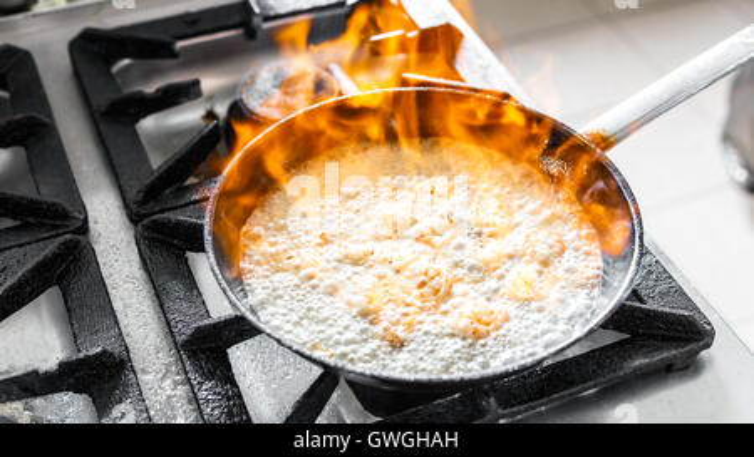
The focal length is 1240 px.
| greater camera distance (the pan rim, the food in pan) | food in pan |
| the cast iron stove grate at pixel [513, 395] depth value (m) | 0.806 |
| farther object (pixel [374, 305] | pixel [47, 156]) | pixel [47, 156] |
